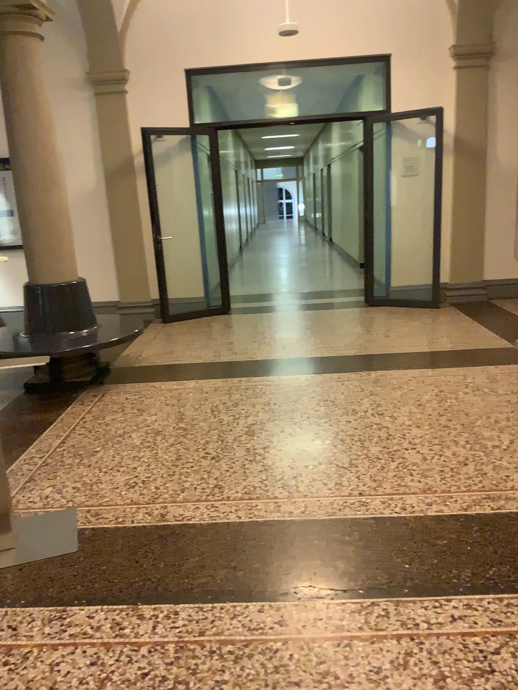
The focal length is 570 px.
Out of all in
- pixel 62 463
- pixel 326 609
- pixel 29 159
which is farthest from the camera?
pixel 29 159

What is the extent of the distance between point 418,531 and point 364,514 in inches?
10.2

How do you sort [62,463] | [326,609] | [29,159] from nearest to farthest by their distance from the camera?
[326,609] → [62,463] → [29,159]

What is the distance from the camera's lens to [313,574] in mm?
2242

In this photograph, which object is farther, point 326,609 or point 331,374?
point 331,374

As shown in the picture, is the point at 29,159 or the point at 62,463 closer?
the point at 62,463

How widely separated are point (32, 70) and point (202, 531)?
149 inches

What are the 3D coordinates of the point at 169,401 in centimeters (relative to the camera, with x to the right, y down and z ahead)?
(-66, 48, 427)

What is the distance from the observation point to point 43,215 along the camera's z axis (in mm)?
4652

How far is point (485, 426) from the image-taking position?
3490 mm

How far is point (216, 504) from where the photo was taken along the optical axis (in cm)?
282

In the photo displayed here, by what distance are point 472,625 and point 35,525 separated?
193 centimetres

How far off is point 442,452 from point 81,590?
200 centimetres

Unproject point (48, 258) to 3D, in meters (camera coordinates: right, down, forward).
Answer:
(-1.73, -0.65, 4.74)

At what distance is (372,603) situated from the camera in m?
2.06

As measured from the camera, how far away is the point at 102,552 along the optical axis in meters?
2.47

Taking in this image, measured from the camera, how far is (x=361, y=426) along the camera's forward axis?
3.64 metres

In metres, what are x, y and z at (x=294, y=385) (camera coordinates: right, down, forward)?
(0.28, 0.37, 4.46)

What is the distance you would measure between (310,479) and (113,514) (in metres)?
1.01

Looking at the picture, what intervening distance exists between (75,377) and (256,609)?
3193 millimetres

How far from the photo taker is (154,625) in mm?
2027

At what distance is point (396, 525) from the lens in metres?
2.54
